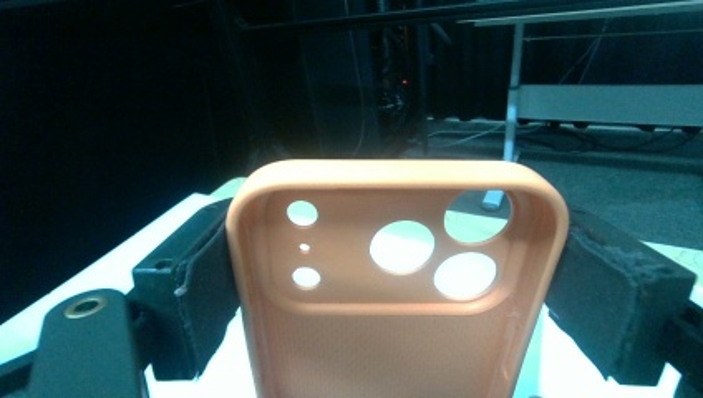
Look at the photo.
By how much does the camera's distance to pixel (655,145) exceed its distance to pixel (496,347)? (Unit: cm)
Answer:
161.3 centimetres
Check whether the distance from the camera to the orange phone case seen at (398,282) exceeds 22 centimetres.
Answer:
no
Tell me the distance between the orange phone case seen at (398,282) and pixel (443,194). (Unit: cm)
Answer:
2.6 centimetres
In this picture, how far from the camera is pixel (247,191)? (Unit: cm)
Answer:
7.4 centimetres
Looking at this photo, what's the depth of pixel (307,70)? (Unit: cm)
Answer:
143.7 centimetres
Where along the depth axis is pixel (443,194), counting from the camera? (Unit: cm)
Answer:
8.1 centimetres
From this vantage point, how far off is pixel (602,340)? (Unit: cm)
Answer:
7.1 centimetres
